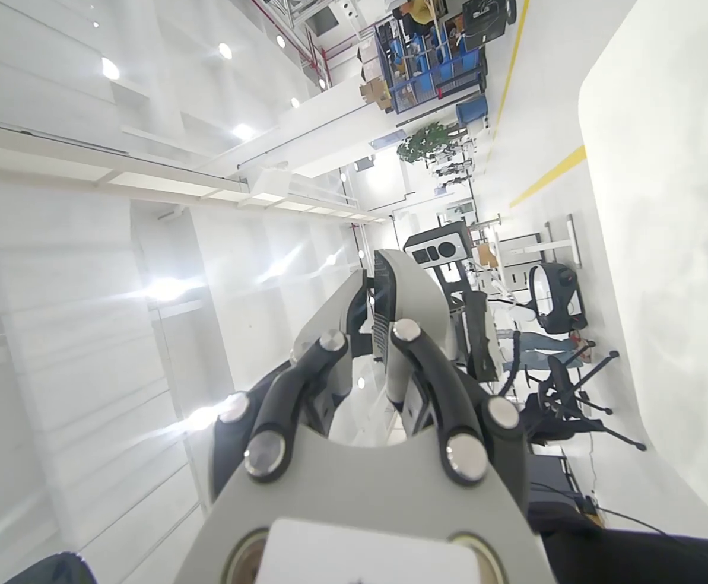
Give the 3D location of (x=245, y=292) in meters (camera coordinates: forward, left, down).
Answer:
(4.843, 1.914, -0.020)

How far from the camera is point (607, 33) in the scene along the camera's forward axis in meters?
1.184

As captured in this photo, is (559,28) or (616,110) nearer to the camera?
(616,110)

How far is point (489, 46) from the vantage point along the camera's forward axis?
3.282 metres

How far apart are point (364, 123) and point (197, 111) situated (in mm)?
2889

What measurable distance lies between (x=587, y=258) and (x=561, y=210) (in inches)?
22.73

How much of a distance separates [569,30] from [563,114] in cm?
53.0

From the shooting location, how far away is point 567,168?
2026 mm

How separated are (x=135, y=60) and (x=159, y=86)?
36.2 cm

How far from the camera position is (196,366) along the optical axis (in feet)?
13.477

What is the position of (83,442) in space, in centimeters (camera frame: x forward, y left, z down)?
(325.1, 295.0, 161.7)

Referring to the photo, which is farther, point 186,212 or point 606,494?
point 186,212

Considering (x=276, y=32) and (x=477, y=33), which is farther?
(x=276, y=32)

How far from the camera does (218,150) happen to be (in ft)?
16.023

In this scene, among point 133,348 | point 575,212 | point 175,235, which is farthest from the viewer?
point 175,235

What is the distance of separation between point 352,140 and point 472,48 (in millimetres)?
2614

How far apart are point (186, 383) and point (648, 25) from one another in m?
4.846

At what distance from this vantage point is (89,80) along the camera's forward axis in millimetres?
3165

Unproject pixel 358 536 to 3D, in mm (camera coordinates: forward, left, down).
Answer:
(53, -1, 44)

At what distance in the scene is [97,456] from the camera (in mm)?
3315

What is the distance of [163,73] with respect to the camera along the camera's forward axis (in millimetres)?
3732

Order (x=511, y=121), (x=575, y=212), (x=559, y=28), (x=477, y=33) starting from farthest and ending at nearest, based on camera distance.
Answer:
(x=511, y=121) > (x=477, y=33) > (x=575, y=212) > (x=559, y=28)

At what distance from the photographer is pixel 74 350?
3.246 metres
